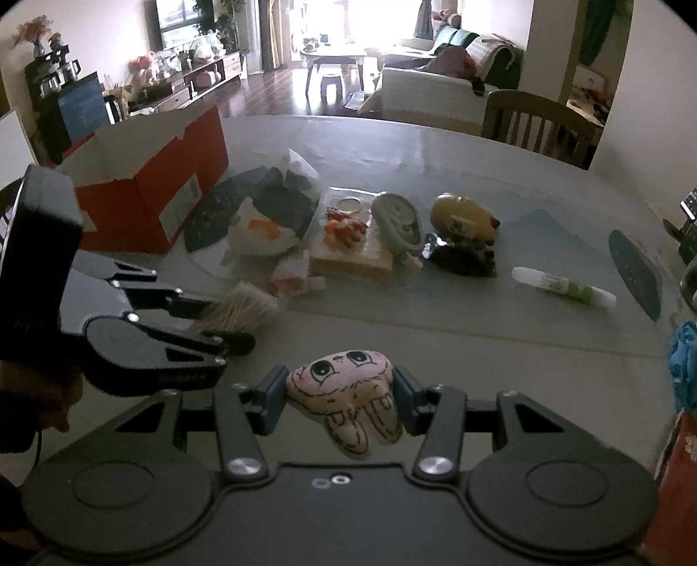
the spot at pixel x=315, y=434 depth estimate ... 221 mm
sensor-to-spot at pixel x=400, y=317 distance ... 285 mm
the spot at pixel x=607, y=246 camera range ... 360 mm
